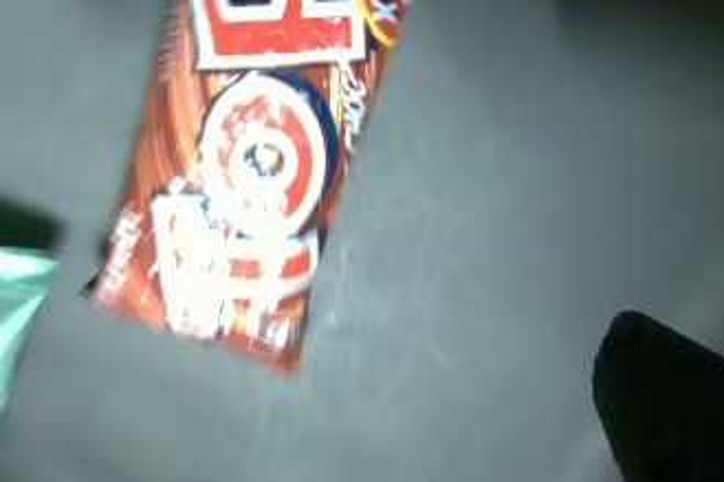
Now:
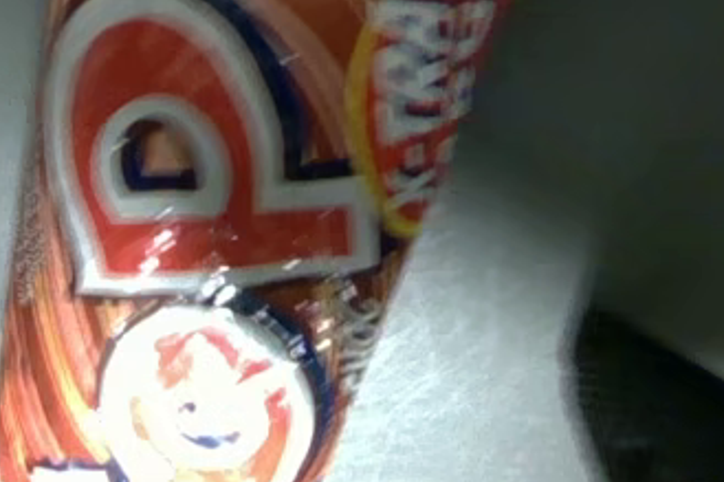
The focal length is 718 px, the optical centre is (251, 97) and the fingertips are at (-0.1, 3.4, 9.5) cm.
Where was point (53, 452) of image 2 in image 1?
[169, 181]
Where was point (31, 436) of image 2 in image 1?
[156, 174]
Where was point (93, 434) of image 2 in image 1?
[194, 165]
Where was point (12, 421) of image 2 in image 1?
[144, 168]
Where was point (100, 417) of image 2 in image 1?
[200, 151]
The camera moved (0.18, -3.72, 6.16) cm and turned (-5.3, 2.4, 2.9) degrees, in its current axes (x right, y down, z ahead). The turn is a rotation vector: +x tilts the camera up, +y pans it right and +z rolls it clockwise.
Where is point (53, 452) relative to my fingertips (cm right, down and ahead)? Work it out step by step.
Match in image 1: (169, 181)
Lens distortion: small
Without the rotation = (169, 181) rotated by (5.3, -2.4, -2.9) degrees = (142, 119)
Disparity in y = 119 − 452 = -333 px
Pixels from centre = 119 − 97 = 22 px
Depth = (focal length × move down − pixels from centre × move ahead) ÷ disparity = (718 × (-3.72) − 22 × 6.16) ÷ (-333) = (-2670.96 − 135.52) ÷ (-333) = -2806.48 ÷ (-333) = 8.4 cm
Right of the camera = (x − centre x) × depth ÷ focal length = (53 − 251) × 8.4 ÷ 718 = -2.3 cm
Down from the camera = (y − centre y) × depth ÷ focal length = (452 − 97) × 8.4 ÷ 718 = 4.2 cm
From the fingertips = (right, down, depth) − fingertips = (-2.3, 4.2, 8.4) − (-0.1, 3.4, 9.5) = (-2.2, 0.8, -1.1) cm
Would the fingertips close on that exact spot? maybe
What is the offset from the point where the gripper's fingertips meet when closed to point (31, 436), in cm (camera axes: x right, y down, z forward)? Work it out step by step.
Match in image 1: (156, 174)
Lens distortion: small
Without the rotation = (156, 174) rotated by (5.3, -2.4, -2.9) degrees = (128, 113)
Disparity in y = 113 − 436 = -323 px
Pixels from centre = 113 − 97 = 16 px
Depth = (focal length × move down − pixels from centre × move ahead) ÷ disparity = (718 × (-3.72) − 16 × 6.16) ÷ (-323) = (-2670.96 − 98.56) ÷ (-323) = -2769.52 ÷ (-323) = 8.6 cm
Right of the camera = (x − centre x) × depth ÷ focal length = (31 − 251) × 8.6 ÷ 718 = -2.6 cm
Down from the camera = (y − centre y) × depth ÷ focal length = (436 − 97) × 8.6 ÷ 718 = 4.1 cm
From the fingertips = (right, down, depth) − fingertips = (-2.6, 4.1, 8.6) − (-0.1, 3.4, 9.5) = (-2.5, 0.7, -0.9) cm
Would the fingertips close on that exact spot? maybe
